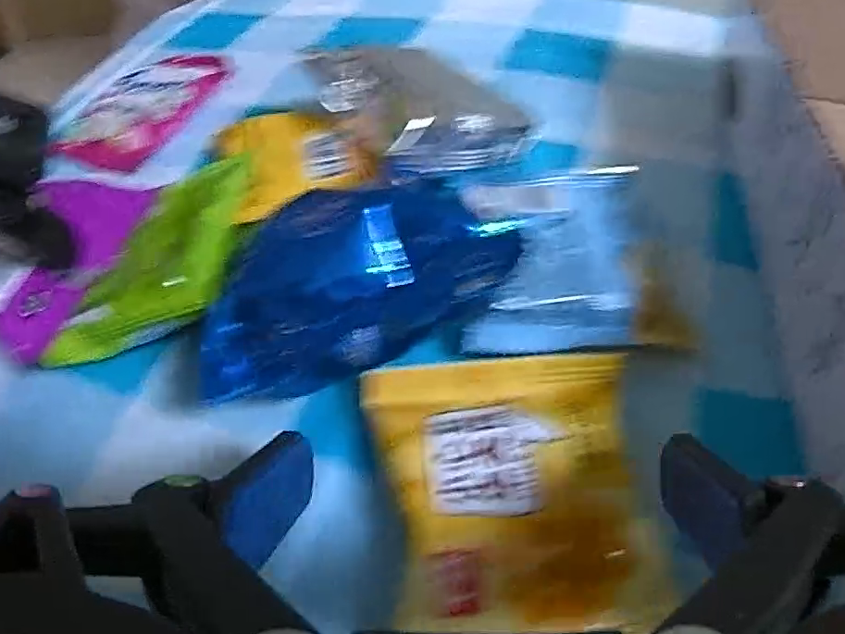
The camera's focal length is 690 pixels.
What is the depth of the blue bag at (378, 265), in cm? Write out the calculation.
Actual size ≈ 8.4 cm
Endpoints: (199, 337), (485, 223)
Apparent size = √((485 − 199)² + (337 − 223)²) = 308 px
Distance = focal length × actual size / apparent size = 690 × 8.4 / 308 = 18.8 cm
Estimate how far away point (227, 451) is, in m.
0.18
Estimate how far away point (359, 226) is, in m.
0.18
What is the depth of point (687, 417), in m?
0.19
